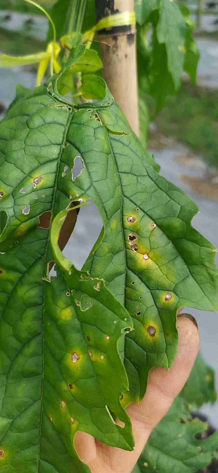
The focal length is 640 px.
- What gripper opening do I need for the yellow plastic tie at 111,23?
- Around 0.4 inches, I'd say.
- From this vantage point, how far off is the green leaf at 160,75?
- 24.6 inches.
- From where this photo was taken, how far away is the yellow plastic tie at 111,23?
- Looks like 19.5 inches.
